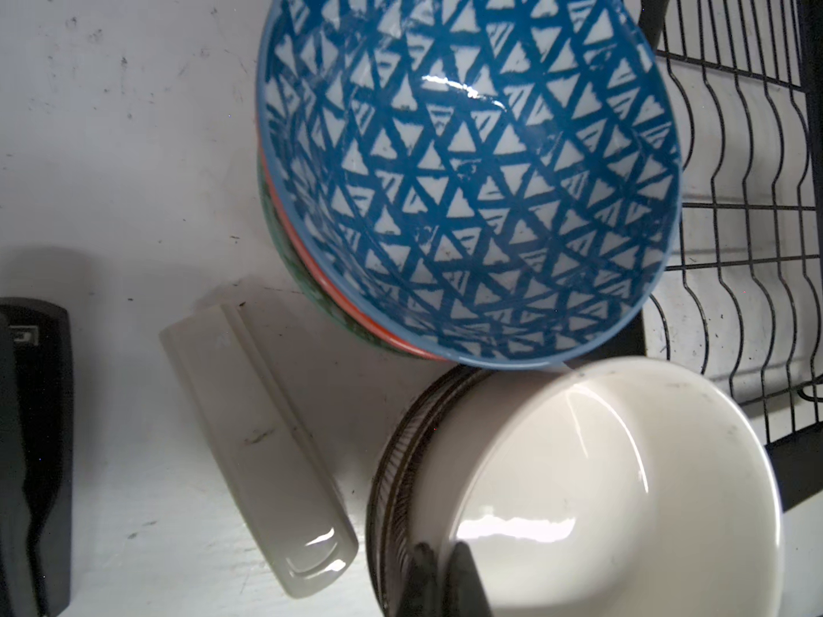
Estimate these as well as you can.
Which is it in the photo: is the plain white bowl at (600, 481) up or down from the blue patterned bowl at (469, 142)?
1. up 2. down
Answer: 2
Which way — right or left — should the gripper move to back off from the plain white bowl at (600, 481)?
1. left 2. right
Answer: 1
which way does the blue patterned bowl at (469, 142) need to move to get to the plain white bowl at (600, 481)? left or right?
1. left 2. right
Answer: 2
